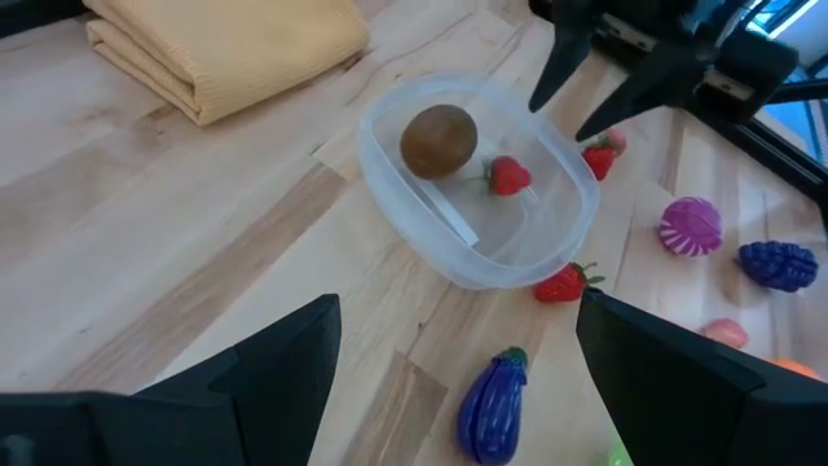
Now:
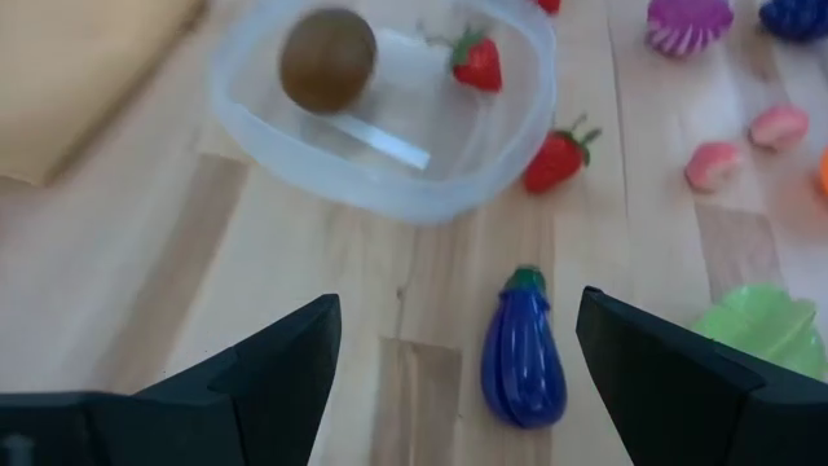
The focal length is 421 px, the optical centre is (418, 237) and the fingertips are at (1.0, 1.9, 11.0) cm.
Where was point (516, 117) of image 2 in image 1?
[548, 241]
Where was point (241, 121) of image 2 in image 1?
[368, 146]
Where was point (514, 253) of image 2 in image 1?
[510, 335]
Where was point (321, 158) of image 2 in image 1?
[412, 198]
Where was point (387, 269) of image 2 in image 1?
[417, 304]
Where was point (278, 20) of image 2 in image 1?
[421, 98]
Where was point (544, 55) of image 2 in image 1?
[586, 209]
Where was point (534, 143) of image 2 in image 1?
[558, 265]
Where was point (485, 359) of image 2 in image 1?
[468, 400]
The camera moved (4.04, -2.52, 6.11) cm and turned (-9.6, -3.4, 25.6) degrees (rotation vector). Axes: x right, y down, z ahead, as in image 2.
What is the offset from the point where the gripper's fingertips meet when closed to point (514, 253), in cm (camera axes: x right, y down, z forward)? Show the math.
Same point in image 1: (510, 335)
Lens distortion: small
Corrected for the turn = (510, 335) rotated by (9.6, 3.4, -25.6) degrees = (552, 212)
Shift in y = 212 − 253 = -41 px
Pixels from centre = 212 − 237 = -25 px
Depth = (focal length × move down − pixels from centre × move ahead) ÷ shift = (421 × (-2.52) − (-25) × 6.11) ÷ (-41) = (-1060.92 − (-152.75)) ÷ (-41) = -908.17 ÷ (-41) = 22.2 cm
Right of the camera = (x − centre x) × depth ÷ focal length = (514 − 418) × 22.2 ÷ 421 = 5.1 cm
Down from the camera = (y − centre y) × depth ÷ focal length = (253 − 237) × 22.2 ÷ 421 = 0.8 cm
From the fingertips = (right, down, depth) − fingertips = (5.1, 0.8, 22.2) − (1.0, 1.9, 11.0) = (4.1, -1.1, 11.2) cm
Between the fingers? no
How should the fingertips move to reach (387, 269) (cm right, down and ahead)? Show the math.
Same point in image 1: (417, 304)
Lens distortion: small
Corrected for the turn = (417, 304) rotated by (9.6, 3.4, -25.6) degrees = (454, 224)
Shift in x = 454 − 387 = 67 px
Pixels from centre = 454 − 418 = 36 px
Depth = (focal length × move right − pixels from centre × move ahead) ÷ shift = (421 × 4.04 − 36 × 6.11) ÷ 67 = (1700.84 − 219.96) ÷ 67 = 1480.88 ÷ 67 = 22.1 cm
Right of the camera = (x − centre x) × depth ÷ focal length = (387 − 418) × 22.1 ÷ 421 = -1.6 cm
Down from the camera = (y − centre y) × depth ÷ focal length = (269 − 237) × 22.1 ÷ 421 = 1.7 cm
From the fingertips = (right, down, depth) − fingertips = (-1.6, 1.7, 22.1) − (1.0, 1.9, 11.0) = (-2.6, -0.2, 11.1) cm
Between the fingers? no
